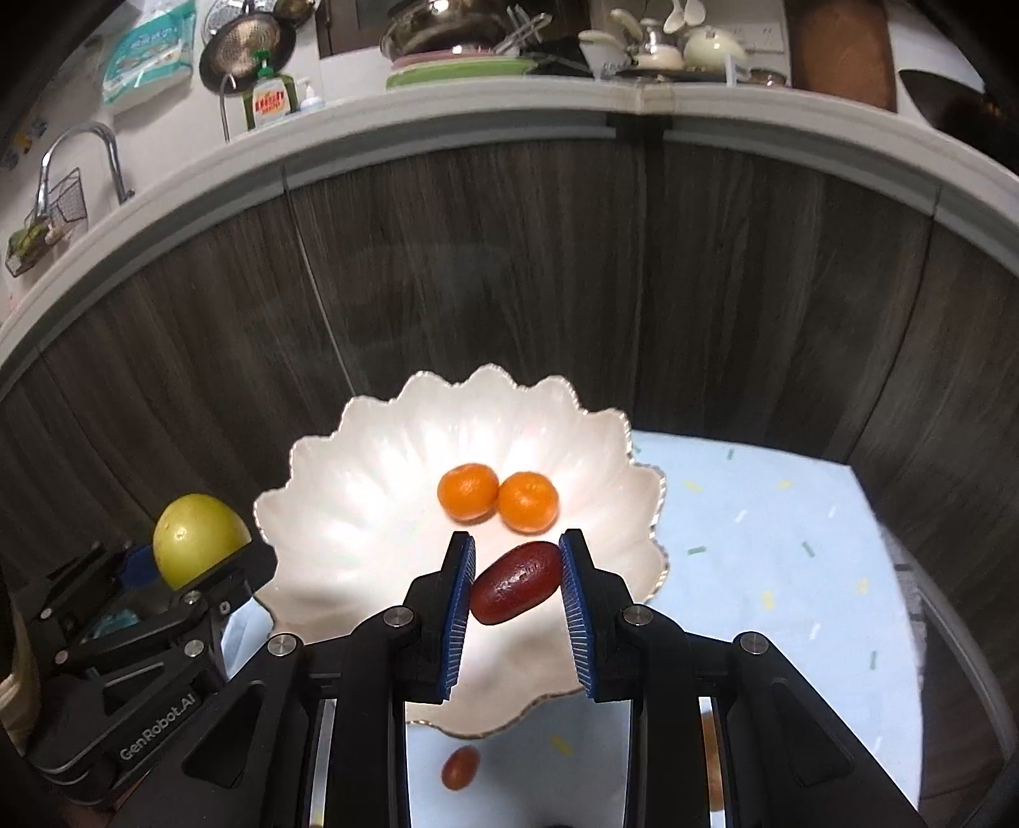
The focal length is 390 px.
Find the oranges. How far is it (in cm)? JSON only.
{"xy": [469, 492], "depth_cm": 27.9}
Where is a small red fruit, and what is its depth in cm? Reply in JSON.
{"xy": [460, 768], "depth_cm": 16.4}
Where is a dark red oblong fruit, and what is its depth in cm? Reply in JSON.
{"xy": [516, 583], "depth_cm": 9.9}
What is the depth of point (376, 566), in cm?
27.4
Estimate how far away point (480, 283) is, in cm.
44.4
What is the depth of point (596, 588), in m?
0.084
